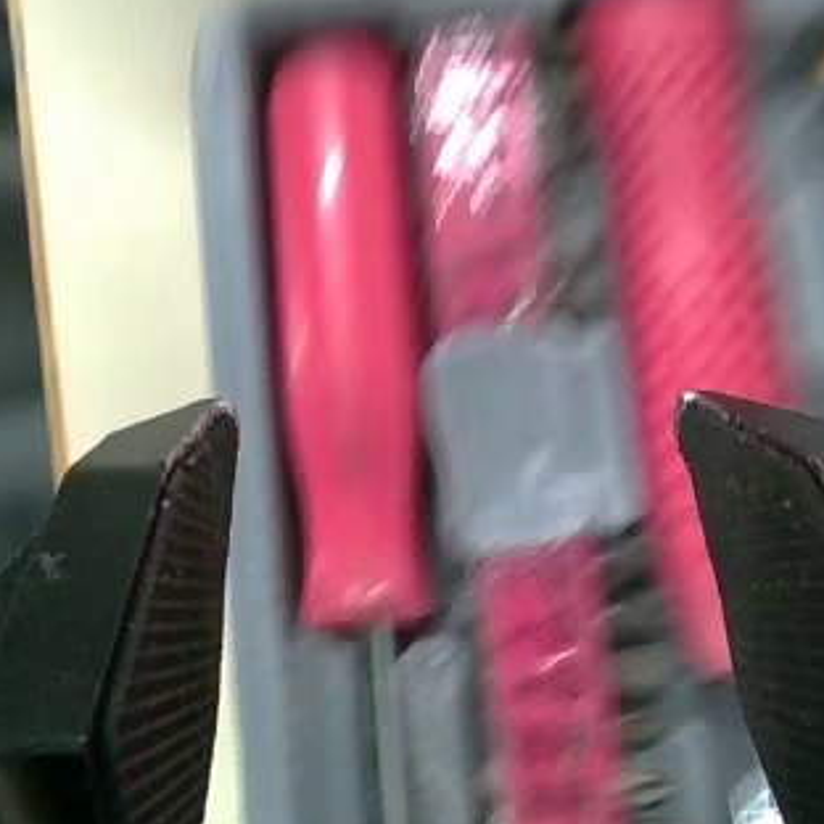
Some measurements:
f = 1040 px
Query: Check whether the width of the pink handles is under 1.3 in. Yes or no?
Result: Yes
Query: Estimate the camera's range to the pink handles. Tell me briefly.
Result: Roughly 6.3 in from the viewpoint.
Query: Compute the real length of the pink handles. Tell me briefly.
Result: Maybe 3.6 in.
